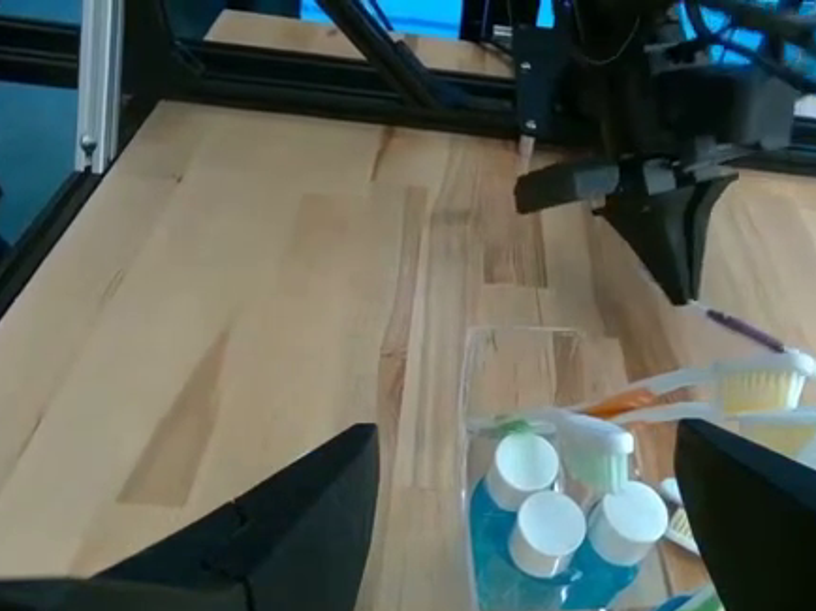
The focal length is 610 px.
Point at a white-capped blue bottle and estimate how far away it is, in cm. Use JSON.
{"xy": [628, 517], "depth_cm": 20.1}
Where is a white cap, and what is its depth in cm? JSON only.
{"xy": [549, 527], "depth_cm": 19.6}
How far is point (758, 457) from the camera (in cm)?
8.8
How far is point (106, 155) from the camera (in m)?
0.430
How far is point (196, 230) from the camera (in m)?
0.401
